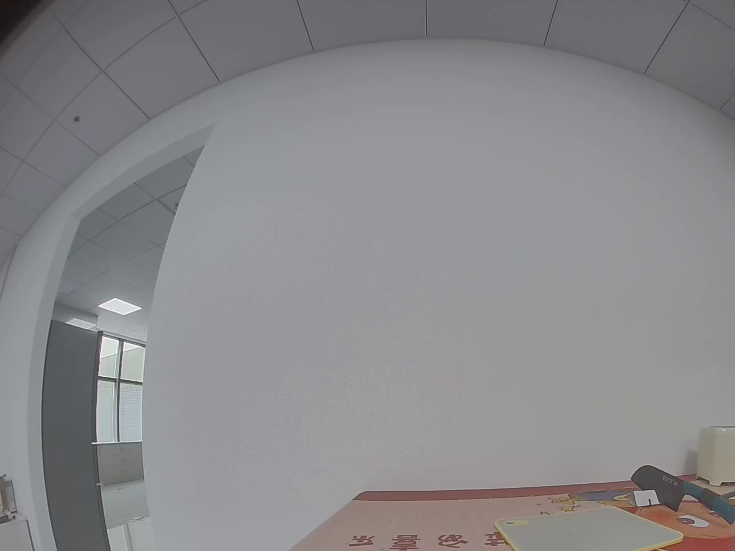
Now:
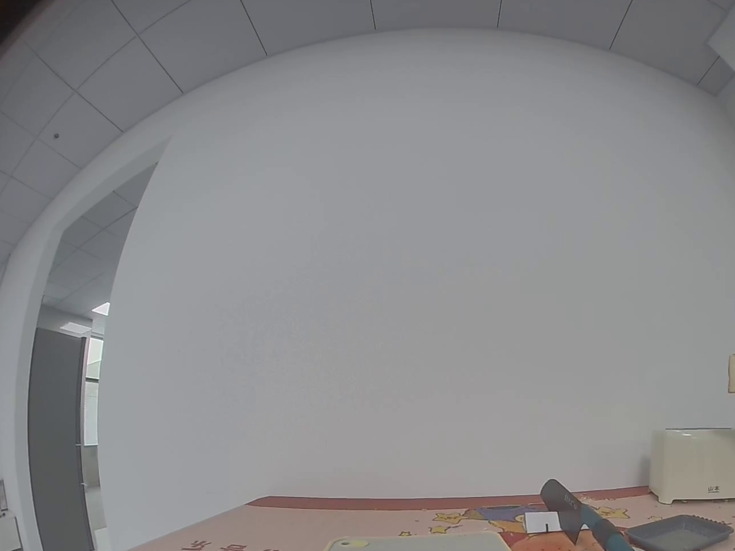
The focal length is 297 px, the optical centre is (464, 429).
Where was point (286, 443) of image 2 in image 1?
[386, 439]
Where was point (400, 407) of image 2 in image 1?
[499, 406]
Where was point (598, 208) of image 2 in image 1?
[652, 237]
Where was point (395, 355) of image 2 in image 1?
[494, 360]
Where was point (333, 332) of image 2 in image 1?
[434, 335]
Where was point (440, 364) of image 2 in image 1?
[534, 369]
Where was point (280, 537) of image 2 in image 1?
[438, 525]
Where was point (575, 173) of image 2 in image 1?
[632, 202]
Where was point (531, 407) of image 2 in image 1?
[606, 408]
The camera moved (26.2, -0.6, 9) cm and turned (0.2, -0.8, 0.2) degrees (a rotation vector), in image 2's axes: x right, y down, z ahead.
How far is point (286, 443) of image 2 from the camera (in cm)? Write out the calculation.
Match in image 1: (386, 439)
Lens distortion: too large to triangulate
Depth ≈ 69.7 cm
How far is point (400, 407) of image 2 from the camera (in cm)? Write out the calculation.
Match in image 1: (499, 406)
Lens distortion: small
With the camera's turn undone = (499, 406) rotated by (-0.2, 0.8, -0.2) degrees = (503, 407)
Disparity in x = 503 - 400 = 103 px
Pixels from centre = 503 - 464 = 39 px
Depth = (focal length * move right - pixels from centre * move ahead) / disparity = (297 * 26.2 - 39 * 9) / 103 = (7781.4 - 351) / 103 = 7430.4 / 103 = 72.1 cm
